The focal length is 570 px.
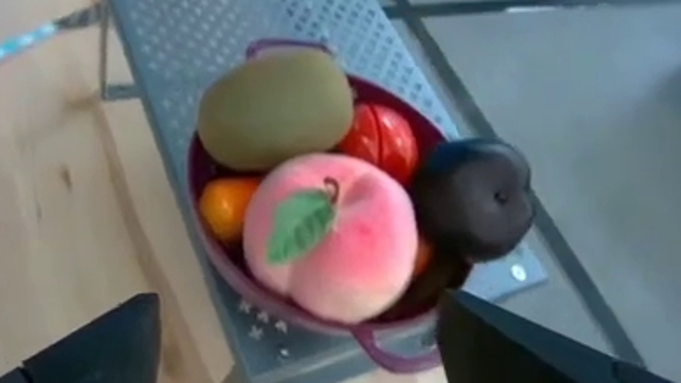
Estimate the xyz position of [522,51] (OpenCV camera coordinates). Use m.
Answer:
(0.685, -0.533, 2.348)

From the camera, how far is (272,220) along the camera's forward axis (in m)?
0.218

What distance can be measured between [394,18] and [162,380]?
197.1cm

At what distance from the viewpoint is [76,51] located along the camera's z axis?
526 millimetres

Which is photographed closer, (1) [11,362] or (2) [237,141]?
(2) [237,141]

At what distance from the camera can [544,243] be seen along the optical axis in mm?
1823

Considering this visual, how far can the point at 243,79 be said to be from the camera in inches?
9.77

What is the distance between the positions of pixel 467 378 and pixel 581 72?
2.531 meters

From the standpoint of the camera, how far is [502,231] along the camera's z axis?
0.826ft

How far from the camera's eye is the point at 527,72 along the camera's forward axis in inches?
89.96

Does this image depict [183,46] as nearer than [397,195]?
No

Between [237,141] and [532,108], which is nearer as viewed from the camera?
[237,141]

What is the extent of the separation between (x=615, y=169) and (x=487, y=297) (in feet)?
6.500

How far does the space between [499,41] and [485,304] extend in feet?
7.800

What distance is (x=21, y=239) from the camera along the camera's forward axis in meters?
0.409

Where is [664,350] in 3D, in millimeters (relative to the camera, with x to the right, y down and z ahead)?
(922, 460, 1758)

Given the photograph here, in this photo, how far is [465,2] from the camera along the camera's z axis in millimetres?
2395

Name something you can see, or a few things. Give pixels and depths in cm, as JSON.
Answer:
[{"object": "bowl", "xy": [383, 331], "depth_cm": 24.5}]
